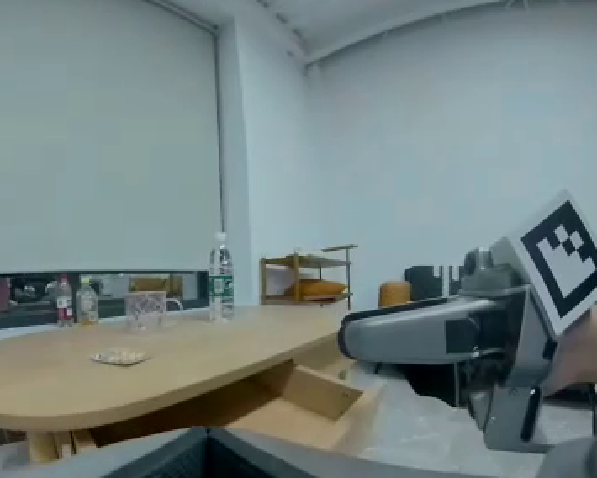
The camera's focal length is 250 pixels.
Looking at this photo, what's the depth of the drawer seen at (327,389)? The drawer seen at (327,389) sits about 35.2 centimetres away.
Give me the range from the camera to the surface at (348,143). Somewhere near 243.7 centimetres.
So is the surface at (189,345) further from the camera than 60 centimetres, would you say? nope
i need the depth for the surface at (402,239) Close to 214.4 centimetres.
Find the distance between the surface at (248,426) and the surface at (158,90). My estimate is 174.7 centimetres.
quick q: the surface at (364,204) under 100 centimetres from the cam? nope
